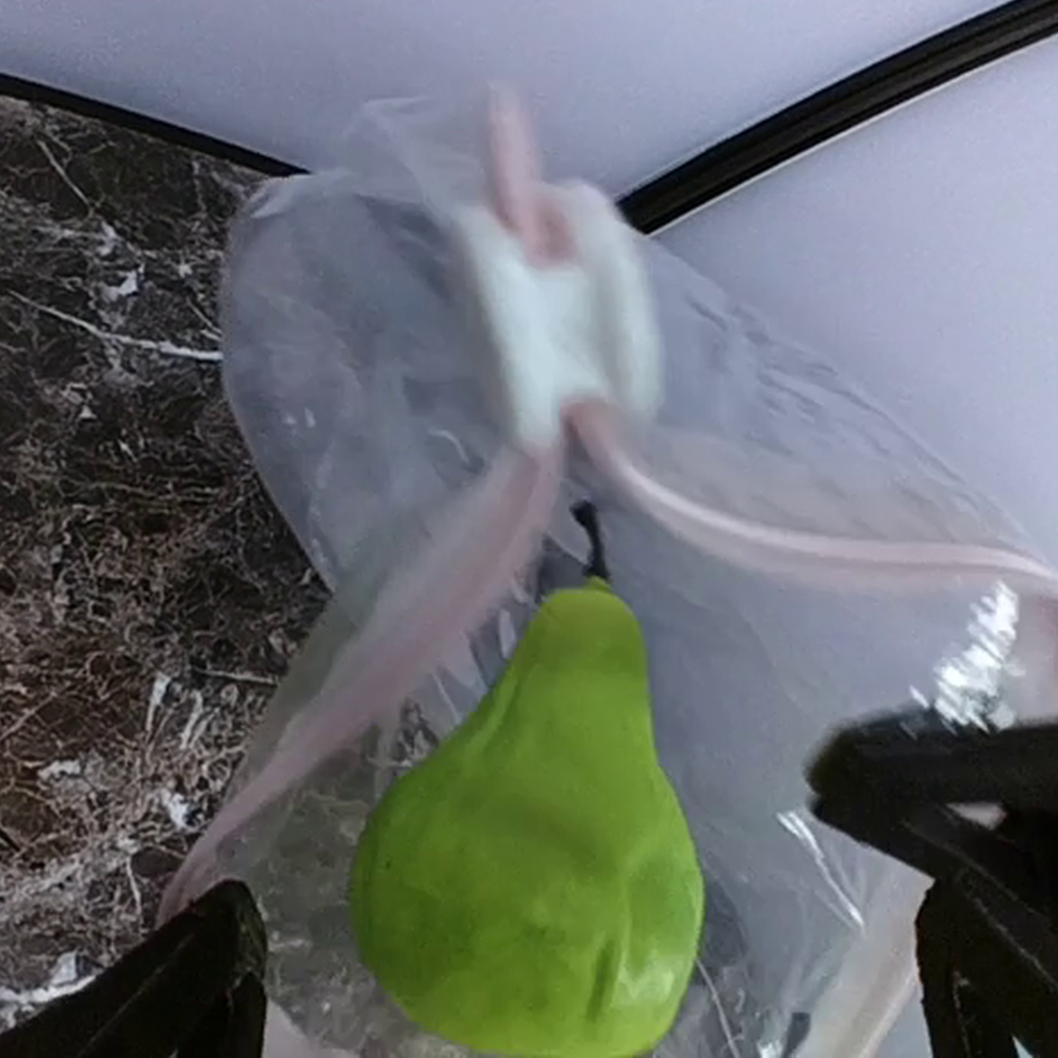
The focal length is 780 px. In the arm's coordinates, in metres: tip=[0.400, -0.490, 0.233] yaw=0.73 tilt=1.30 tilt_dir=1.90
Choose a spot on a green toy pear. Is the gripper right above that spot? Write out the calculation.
Green toy pear: at (540, 861)
Where the gripper would land: (445, 941)
Gap right in the picture ≈ 0.006 m
Gap up in the picture ≈ 0.013 m
Picture right, in the arm's axes = (cos(yaw), sin(yaw)) = (cos(0.73), sin(0.73)) = (0.745, 0.667)
Picture up, in the arm's axes = (-sin(yaw), cos(yaw)) = (-0.667, 0.745)
Move = gap right × picture right + gap up × picture up = 0.006 × (0.745, 0.667) + 0.013 × (-0.667, 0.745) = (-0.004, 0.014) m
Goal = tip + move = (0.400, -0.490) + (-0.004, 0.014) = (0.396, -0.476) m
Length of the move = √((-0.004)² + 0.014²) = 0.015 m
Lined up (within 0.02 m)? 0.015 < 0.02, so yes
